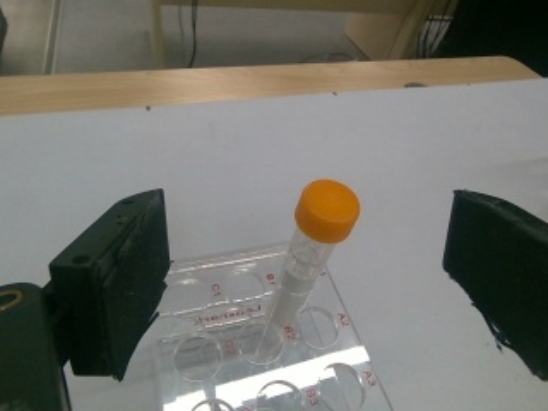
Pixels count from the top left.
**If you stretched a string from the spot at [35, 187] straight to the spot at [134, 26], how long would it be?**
1998 mm.

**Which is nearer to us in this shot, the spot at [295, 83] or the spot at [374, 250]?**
The spot at [374, 250].

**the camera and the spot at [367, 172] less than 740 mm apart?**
Yes.

